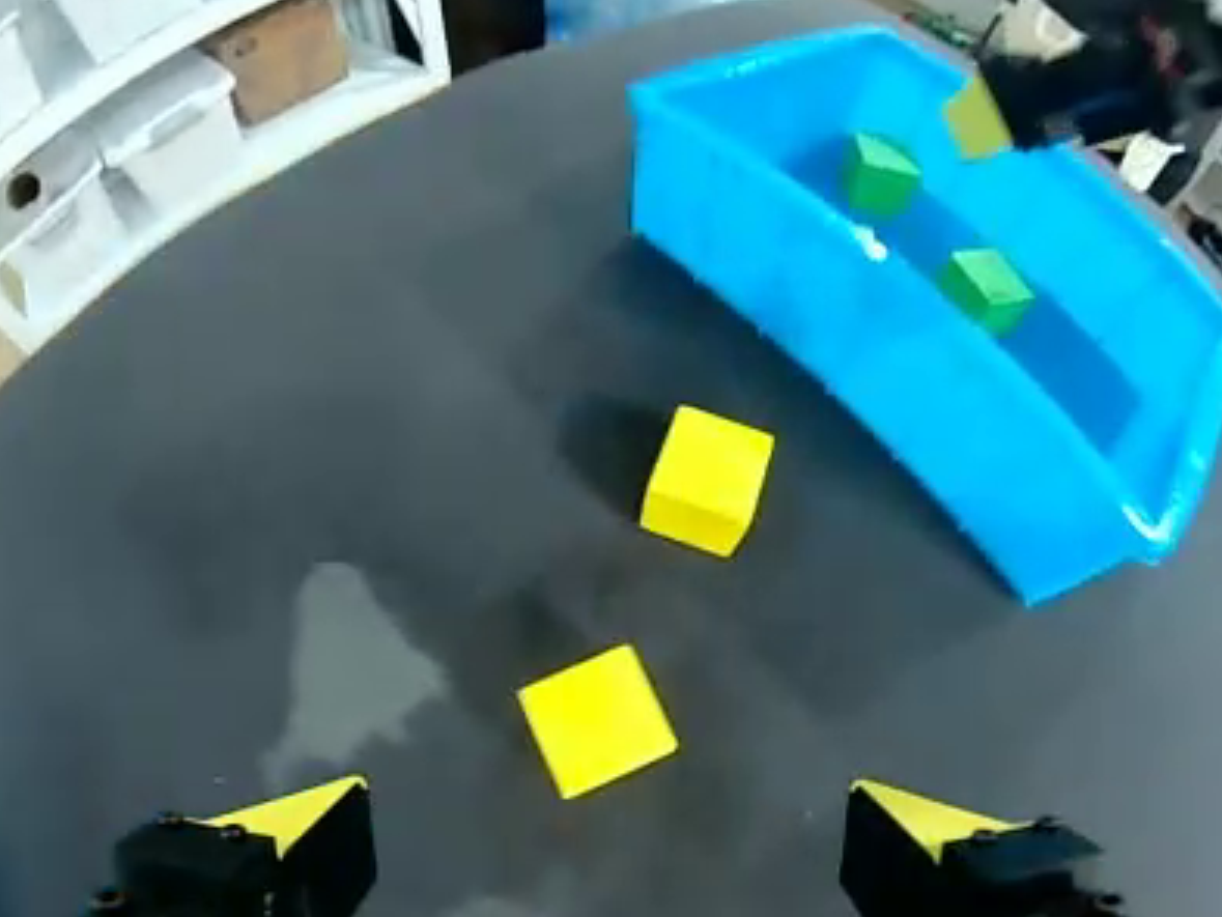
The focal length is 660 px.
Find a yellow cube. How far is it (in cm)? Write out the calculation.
Position in the image: (710, 474)
Endpoints: (686, 541), (727, 420)
Apparent size = sqrt((727 - 686)**2 + (541 - 420)**2) = 128 px
Physical size ~ 3.8 cm
Depth = focal length * physical size / apparent size = 660 * 3.8 / 128 = 19.6 cm
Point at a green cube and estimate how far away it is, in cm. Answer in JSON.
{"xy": [981, 281], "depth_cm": 21.2}
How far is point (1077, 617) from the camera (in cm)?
20.3
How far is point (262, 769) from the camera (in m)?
0.179
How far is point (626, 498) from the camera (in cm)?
21.4
